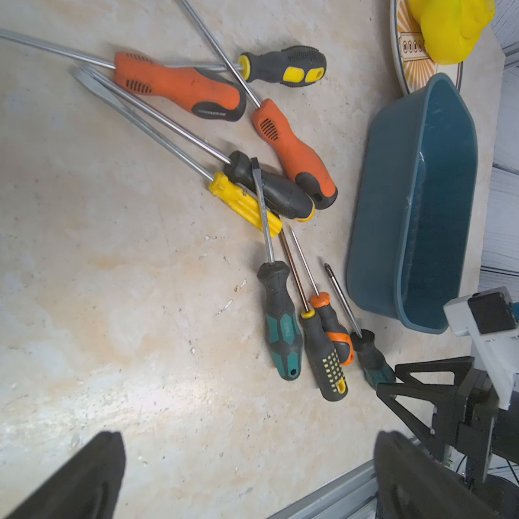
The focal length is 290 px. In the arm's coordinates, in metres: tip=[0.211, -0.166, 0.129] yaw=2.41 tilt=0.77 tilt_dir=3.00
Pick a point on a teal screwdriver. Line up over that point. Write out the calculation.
Teal screwdriver: at (283, 337)
Where the gripper would land: (125, 346)
Offset right in the picture ≈ 0.116 m
Offset up in the picture ≈ -0.010 m, after correcting for the viewing angle (in raw pixels, the point is above the landing spot)
Picture right, in the arm's axes = (cos(yaw), sin(yaw)) = (cos(2.41), sin(2.41)) = (-0.744, 0.668)
Picture up, in the arm's axes = (-sin(yaw), cos(yaw)) = (-0.668, -0.744)
Move = offset right * picture right + offset up * picture up = 0.116 * (-0.744, 0.668) + (-0.010) * (-0.668, -0.744) = (-0.080, 0.085) m
Target = tip + move = (0.211, -0.166) + (-0.080, 0.085) = (0.131, -0.081) m
Length of the move = sqrt((-0.080)^2 + 0.085^2) = 0.117 m
Lined up already (within 0.02 m)? 0.117 >= 0.02, so no
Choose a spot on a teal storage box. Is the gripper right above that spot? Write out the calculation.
Teal storage box: at (402, 202)
Where the gripper would land: (125, 346)
Offset right in the picture ≈ 0.239 m
Offset up in the picture ≈ 0.099 m
Picture right, in the arm's axes = (cos(yaw), sin(yaw)) = (cos(2.41), sin(2.41)) = (-0.744, 0.668)
Picture up, in the arm's axes = (-sin(yaw), cos(yaw)) = (-0.668, -0.744)
Move = offset right * picture right + offset up * picture up = 0.239 * (-0.744, 0.668) + 0.099 * (-0.668, -0.744) = (-0.244, 0.086) m
Target = tip + move = (0.211, -0.166) + (-0.244, 0.086) = (-0.033, -0.080) m
Length of the move = sqrt((-0.244)^2 + 0.086^2) = 0.259 m
Lined up (within 0.02 m)? 0.259 >= 0.02, so no
